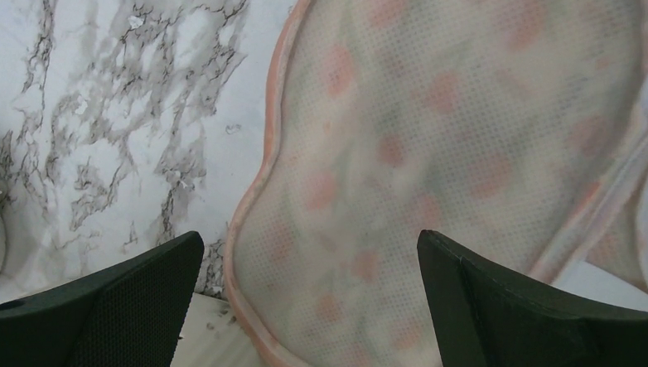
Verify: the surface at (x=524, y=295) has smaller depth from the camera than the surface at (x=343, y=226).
Yes.
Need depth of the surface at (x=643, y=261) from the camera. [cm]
17.3 centimetres.
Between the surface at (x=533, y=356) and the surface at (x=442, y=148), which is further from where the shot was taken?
The surface at (x=442, y=148).
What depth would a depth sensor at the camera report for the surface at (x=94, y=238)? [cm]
31.3 centimetres.
